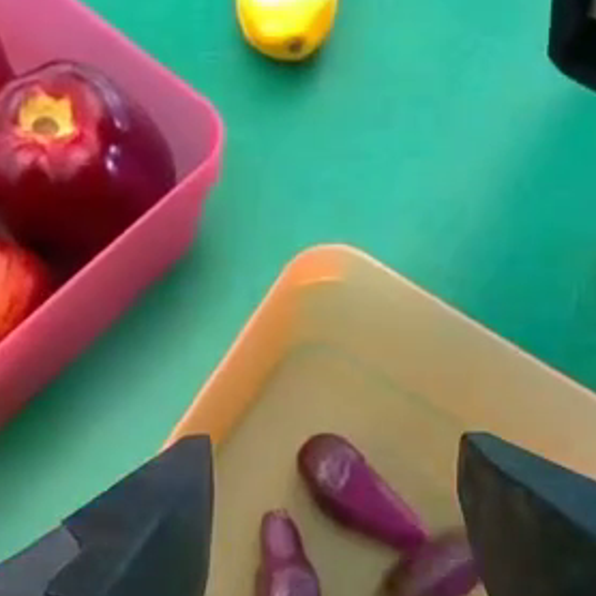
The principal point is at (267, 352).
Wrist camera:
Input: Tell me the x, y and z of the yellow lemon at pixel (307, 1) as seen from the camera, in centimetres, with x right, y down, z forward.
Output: (1.8, -15.7, 31.0)
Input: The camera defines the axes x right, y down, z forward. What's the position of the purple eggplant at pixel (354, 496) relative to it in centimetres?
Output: (3.3, 5.4, 26.1)
